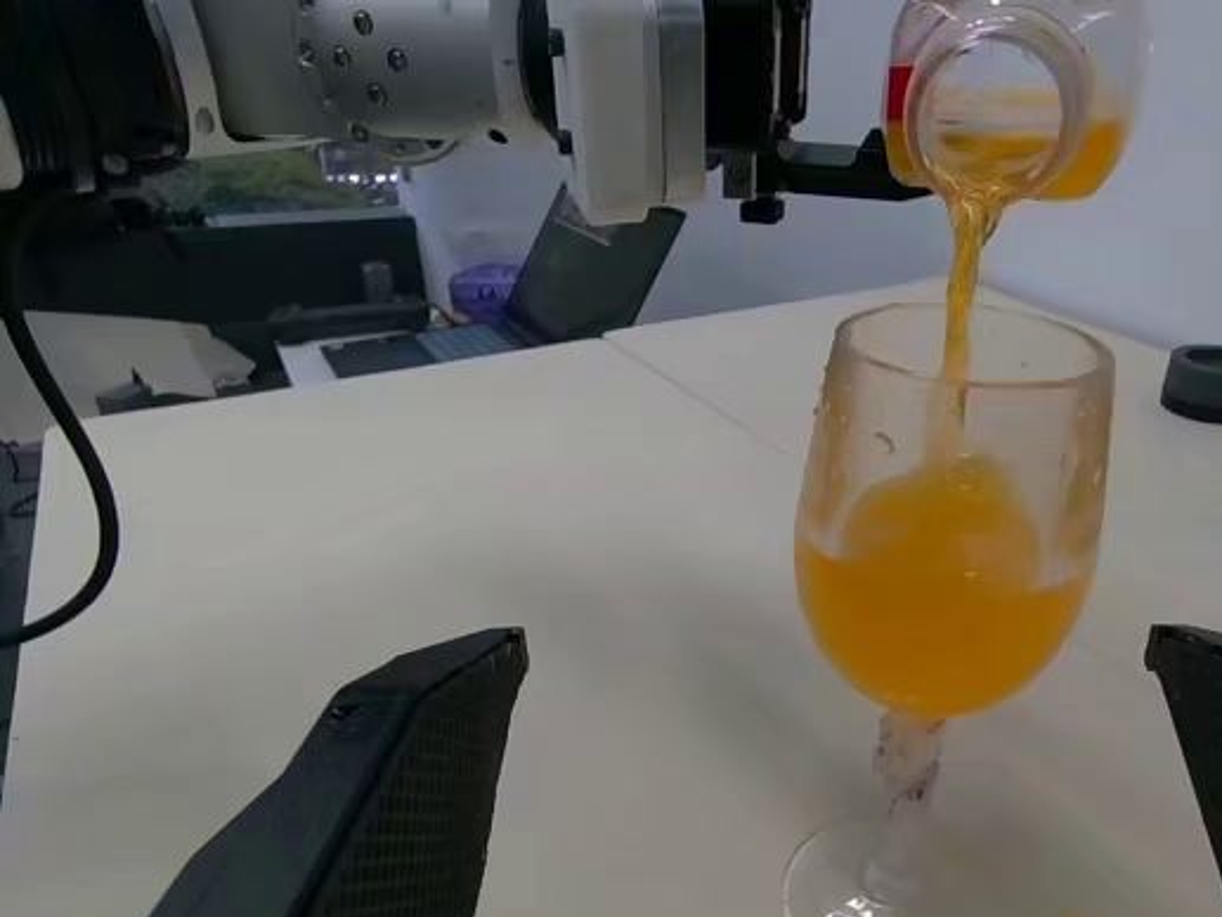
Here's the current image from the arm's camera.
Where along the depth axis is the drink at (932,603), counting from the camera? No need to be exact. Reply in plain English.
Roughly 20 cm.

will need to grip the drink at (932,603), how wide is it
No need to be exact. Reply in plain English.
Something like 6 cm.

